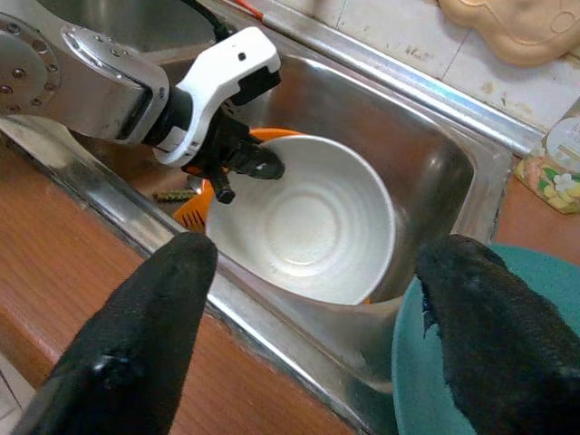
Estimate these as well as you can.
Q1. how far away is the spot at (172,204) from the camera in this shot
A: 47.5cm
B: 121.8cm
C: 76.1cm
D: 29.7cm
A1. A

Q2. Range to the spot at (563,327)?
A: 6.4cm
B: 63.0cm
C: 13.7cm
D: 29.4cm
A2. A

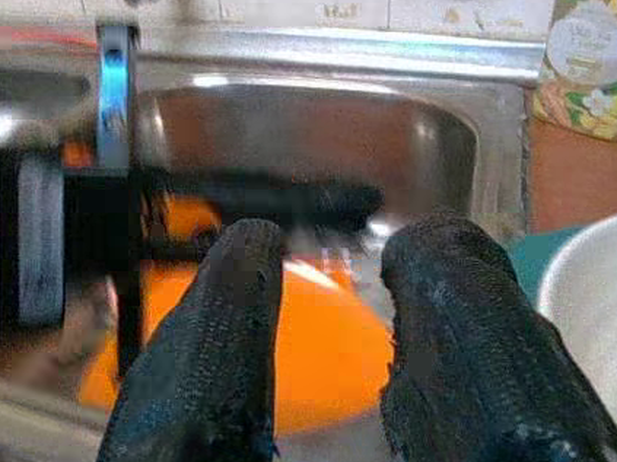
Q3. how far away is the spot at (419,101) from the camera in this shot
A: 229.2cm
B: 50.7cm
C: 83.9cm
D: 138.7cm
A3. B

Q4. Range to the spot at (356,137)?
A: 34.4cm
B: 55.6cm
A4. B

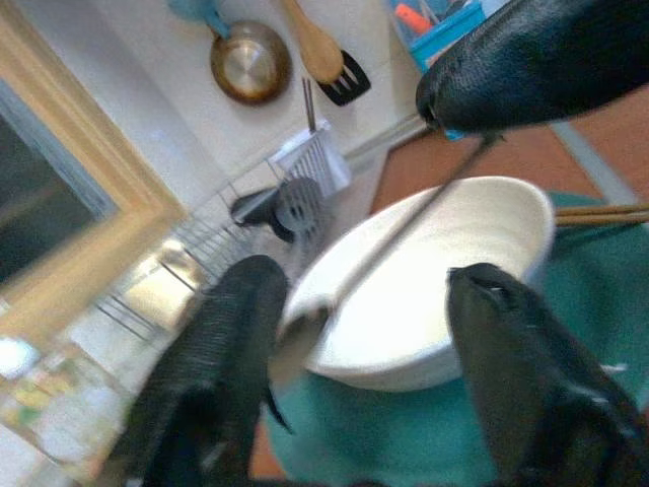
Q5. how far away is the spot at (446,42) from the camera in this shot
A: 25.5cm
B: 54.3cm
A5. B

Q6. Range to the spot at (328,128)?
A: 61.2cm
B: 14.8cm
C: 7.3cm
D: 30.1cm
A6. A

